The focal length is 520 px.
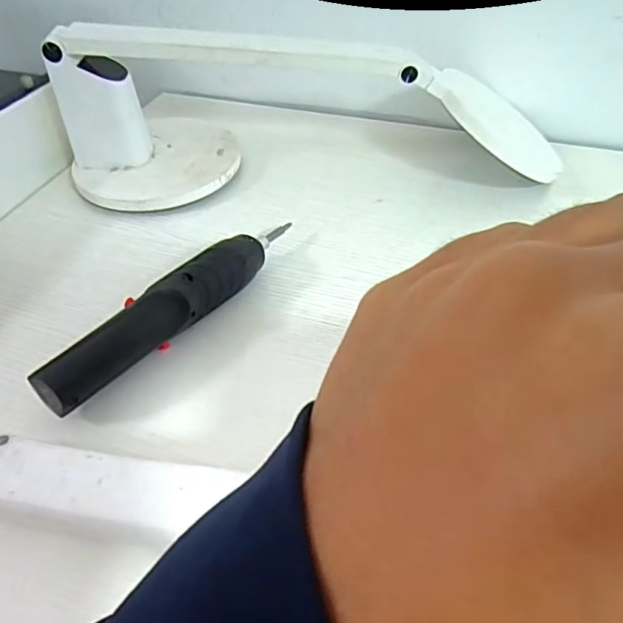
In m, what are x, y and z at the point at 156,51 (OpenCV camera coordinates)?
(-0.138, -0.232, 0.466)

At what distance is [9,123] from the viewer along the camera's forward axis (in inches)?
19.21

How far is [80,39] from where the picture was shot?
0.47 meters

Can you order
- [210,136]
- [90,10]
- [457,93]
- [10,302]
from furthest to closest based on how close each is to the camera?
[90,10]
[210,136]
[457,93]
[10,302]

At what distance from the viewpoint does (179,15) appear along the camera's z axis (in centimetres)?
64.7

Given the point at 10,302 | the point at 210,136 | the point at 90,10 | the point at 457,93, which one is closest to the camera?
the point at 10,302

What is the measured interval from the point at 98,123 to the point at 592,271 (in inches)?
20.74

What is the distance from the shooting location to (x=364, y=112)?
2.203 ft

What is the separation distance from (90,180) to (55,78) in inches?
3.85

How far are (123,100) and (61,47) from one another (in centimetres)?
6.4

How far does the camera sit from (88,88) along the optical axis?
19.01 inches

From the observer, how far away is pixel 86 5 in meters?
0.69

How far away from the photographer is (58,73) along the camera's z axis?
47.7cm

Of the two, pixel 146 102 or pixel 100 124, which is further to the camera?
pixel 146 102

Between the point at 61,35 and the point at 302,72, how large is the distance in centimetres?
28.2

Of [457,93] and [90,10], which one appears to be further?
[90,10]

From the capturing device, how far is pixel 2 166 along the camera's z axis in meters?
0.49

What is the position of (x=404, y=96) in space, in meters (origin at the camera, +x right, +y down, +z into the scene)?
(0.114, -0.263, 0.639)

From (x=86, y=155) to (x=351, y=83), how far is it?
0.32 meters

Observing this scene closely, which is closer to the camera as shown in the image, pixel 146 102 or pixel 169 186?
pixel 169 186

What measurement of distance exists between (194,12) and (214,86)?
0.302ft

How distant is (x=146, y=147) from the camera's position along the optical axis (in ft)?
1.78

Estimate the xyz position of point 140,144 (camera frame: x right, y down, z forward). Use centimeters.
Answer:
(-17.6, -17.1, 53.7)
